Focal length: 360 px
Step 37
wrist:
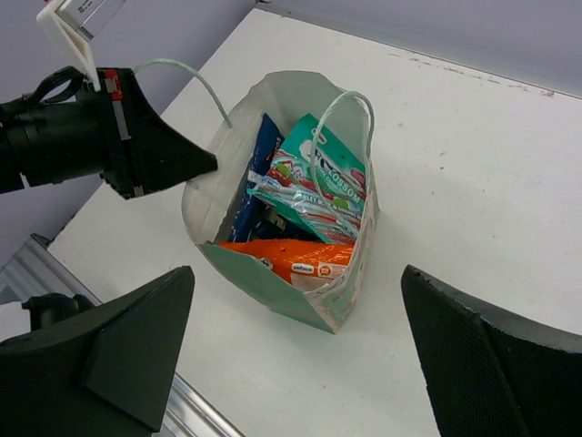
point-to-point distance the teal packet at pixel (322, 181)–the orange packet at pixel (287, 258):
112 millimetres
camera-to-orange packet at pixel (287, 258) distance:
334 millimetres
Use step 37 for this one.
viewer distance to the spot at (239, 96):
736 millimetres
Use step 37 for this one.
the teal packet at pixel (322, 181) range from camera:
403 millimetres
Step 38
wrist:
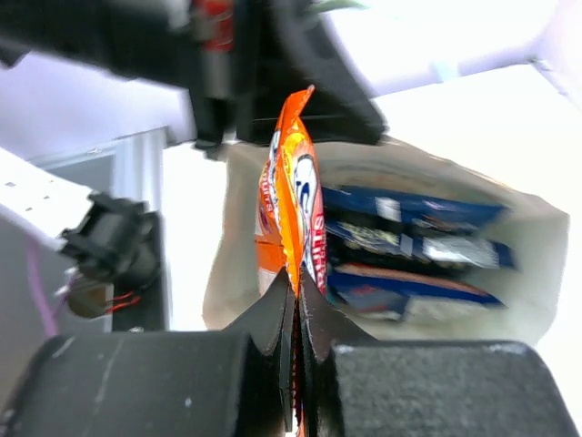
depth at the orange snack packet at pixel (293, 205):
125 millimetres
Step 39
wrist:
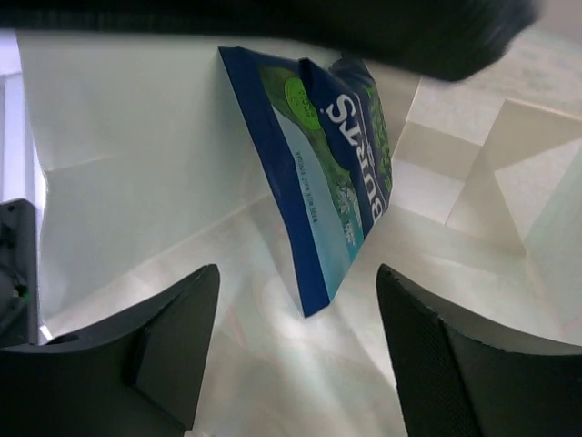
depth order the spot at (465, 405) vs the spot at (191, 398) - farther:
The spot at (191, 398)
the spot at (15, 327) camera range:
276 millimetres
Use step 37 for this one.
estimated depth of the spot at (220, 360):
529 millimetres
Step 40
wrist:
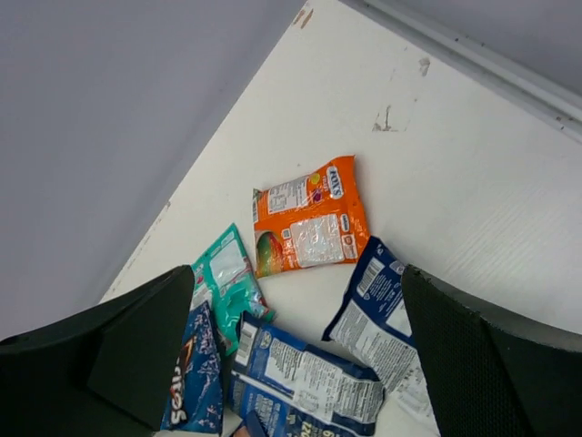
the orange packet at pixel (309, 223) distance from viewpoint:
445 millimetres
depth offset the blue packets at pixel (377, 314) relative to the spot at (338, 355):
-75 millimetres
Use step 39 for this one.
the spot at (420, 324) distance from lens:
96 millimetres
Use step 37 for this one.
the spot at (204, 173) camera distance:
348 millimetres
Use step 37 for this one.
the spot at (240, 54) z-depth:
788 millimetres
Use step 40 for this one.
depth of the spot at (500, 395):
76 millimetres
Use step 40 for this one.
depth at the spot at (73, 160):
563 millimetres
